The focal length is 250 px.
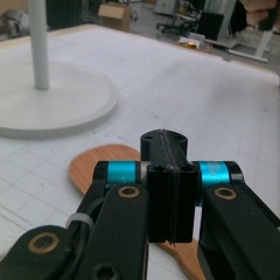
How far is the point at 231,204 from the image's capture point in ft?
0.216

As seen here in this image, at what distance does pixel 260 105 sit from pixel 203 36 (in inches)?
124.91

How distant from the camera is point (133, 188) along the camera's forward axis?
0.071m

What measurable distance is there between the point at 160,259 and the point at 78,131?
0.164 meters

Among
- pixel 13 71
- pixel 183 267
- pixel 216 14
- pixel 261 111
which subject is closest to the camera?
pixel 183 267

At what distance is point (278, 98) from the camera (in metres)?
0.465

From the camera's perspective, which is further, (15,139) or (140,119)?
(140,119)

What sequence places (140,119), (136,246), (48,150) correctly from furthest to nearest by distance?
(140,119) > (48,150) > (136,246)

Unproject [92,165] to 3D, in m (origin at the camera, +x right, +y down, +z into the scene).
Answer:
(-0.044, 0.023, 0.232)

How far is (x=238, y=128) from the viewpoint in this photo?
1.140ft

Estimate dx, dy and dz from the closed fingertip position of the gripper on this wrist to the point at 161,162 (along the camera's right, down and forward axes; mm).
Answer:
(-2, 1, -32)

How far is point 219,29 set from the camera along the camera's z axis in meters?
3.445

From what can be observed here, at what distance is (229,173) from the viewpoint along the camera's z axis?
8.3 cm

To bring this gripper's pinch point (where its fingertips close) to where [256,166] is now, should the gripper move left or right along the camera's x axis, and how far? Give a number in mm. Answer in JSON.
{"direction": "right", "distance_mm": 120}

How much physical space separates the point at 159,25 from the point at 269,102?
384.5 cm

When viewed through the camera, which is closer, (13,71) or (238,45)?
(13,71)

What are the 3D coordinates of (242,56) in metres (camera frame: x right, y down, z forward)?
(1.310, -1.072, 3.250)

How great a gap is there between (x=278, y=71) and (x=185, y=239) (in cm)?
335.7

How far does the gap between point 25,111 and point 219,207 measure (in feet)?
0.883

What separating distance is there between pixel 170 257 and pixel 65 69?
33.1 cm

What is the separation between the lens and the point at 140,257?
49 millimetres

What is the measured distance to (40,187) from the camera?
210 millimetres

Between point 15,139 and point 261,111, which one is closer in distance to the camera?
point 15,139

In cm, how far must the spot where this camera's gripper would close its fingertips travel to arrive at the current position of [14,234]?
12.6

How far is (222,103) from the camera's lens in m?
0.411

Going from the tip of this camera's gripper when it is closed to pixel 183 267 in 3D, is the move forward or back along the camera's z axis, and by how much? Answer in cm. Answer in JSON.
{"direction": "forward", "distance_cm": 5.6}

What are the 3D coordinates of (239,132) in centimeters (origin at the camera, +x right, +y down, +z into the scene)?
(13.3, -1.0, 34.0)
